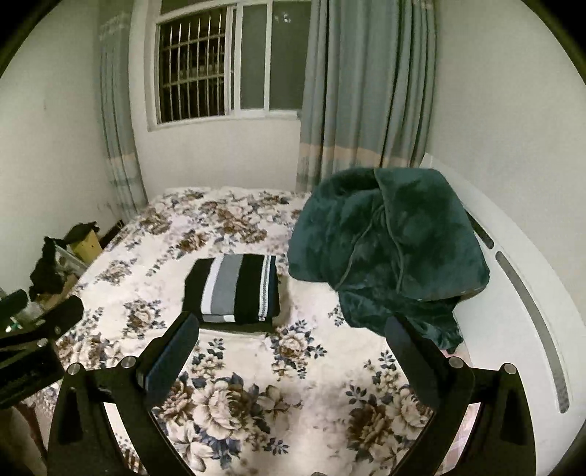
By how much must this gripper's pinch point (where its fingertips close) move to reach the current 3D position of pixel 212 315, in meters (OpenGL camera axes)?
(-0.217, -0.145, -0.499)

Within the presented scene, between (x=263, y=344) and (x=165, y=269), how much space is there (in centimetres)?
58.7

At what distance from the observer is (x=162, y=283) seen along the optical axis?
2.927ft

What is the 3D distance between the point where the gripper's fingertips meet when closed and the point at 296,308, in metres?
0.741

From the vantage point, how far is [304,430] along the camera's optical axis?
50.5 centimetres

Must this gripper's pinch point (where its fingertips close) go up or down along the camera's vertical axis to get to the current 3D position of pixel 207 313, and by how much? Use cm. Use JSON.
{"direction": "down", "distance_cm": 14.0}

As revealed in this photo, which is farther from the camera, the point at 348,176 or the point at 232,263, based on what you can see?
the point at 348,176

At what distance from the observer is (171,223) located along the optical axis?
125.4cm

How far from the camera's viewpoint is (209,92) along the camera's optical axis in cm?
154.1

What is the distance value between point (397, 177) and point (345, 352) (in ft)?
2.759

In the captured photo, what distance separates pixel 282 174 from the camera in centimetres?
172.2

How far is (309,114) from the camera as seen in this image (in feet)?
4.317

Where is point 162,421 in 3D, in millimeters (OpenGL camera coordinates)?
(-370, -504, -470)

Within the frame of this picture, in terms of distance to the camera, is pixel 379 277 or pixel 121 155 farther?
pixel 121 155

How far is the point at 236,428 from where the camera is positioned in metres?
0.497

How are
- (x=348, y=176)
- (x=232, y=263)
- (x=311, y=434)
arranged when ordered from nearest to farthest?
(x=311, y=434) < (x=232, y=263) < (x=348, y=176)

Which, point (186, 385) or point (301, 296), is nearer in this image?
point (186, 385)

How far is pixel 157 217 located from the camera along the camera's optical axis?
52.11 inches

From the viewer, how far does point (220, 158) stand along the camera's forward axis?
172.0cm

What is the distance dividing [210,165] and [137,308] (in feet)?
4.545

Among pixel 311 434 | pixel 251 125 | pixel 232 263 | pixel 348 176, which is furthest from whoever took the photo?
pixel 251 125

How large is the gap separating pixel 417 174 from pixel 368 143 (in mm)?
591

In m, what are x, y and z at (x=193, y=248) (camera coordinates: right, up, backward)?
(-0.461, 0.026, -1.077)

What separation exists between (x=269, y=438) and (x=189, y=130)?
6.787ft

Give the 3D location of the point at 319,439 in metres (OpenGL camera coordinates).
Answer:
(0.094, -0.524, -0.480)

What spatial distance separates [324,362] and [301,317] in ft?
0.638

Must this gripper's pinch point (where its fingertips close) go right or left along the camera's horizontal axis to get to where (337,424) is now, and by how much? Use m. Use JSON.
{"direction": "right", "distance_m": 0.147}
